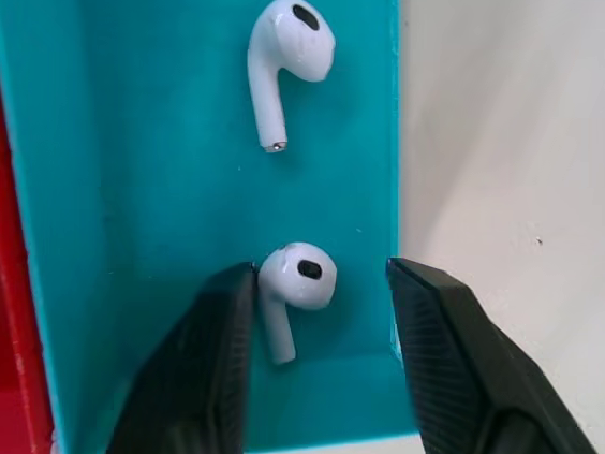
Taking depth into account, the earbud at pixel x=293, y=281 and the spot at pixel x=178, y=202 are 38 mm apart.
Taking depth into account, the spot at pixel x=443, y=186 and the spot at pixel x=487, y=105 are 29 mm apart.
Taking depth into account, the spot at pixel x=424, y=33 and the spot at pixel x=291, y=155 are 53 mm apart.
Taking depth into account, the spot at pixel x=85, y=410 and the spot at pixel x=297, y=72 are 92 mm apart.
In camera coordinates, the earbud at pixel x=293, y=281 has a depth of 108 mm.
